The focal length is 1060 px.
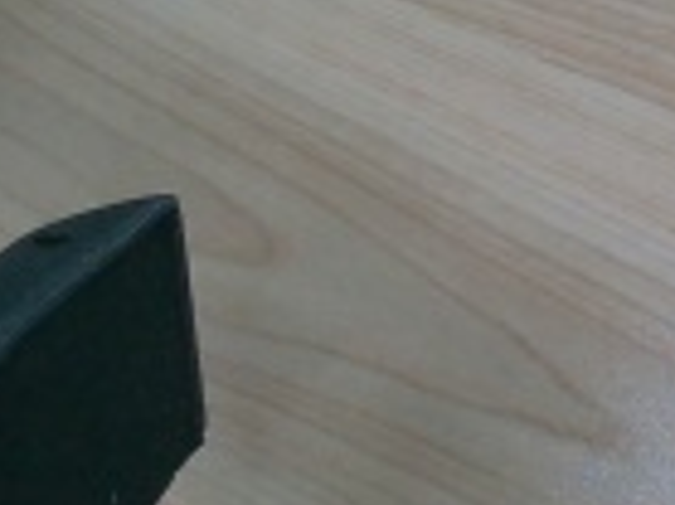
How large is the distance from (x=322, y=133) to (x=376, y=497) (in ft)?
0.15

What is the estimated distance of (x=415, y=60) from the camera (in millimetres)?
135

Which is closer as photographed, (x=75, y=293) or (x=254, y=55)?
(x=75, y=293)

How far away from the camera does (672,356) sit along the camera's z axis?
0.11 metres

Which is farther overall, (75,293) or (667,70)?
(667,70)

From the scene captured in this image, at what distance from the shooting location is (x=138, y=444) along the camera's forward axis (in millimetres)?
80

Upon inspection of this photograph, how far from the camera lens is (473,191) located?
0.12m

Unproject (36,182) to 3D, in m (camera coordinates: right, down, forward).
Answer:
(-0.032, -0.008, 0.130)

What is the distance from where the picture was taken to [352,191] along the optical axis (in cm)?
12.4

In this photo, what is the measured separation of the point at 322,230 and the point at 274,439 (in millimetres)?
25

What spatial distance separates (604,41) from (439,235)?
37 millimetres

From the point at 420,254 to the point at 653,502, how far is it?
3.7cm

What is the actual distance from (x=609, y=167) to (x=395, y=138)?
2.6cm

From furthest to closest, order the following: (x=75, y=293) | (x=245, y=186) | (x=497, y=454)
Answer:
(x=245, y=186) > (x=497, y=454) > (x=75, y=293)

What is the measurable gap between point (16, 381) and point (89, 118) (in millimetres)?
71

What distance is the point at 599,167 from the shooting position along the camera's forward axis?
12.2cm

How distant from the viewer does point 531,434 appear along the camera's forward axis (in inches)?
4.14

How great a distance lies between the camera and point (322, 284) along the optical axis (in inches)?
4.64

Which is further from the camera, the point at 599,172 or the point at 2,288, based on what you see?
the point at 599,172

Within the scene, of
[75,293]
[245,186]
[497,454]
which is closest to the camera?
[75,293]

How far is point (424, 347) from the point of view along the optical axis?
11.2 centimetres

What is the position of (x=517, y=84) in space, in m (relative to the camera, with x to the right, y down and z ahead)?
(0.022, -0.021, 0.131)

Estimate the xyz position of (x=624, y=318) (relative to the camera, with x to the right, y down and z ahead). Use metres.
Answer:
(0.031, 0.007, 0.111)
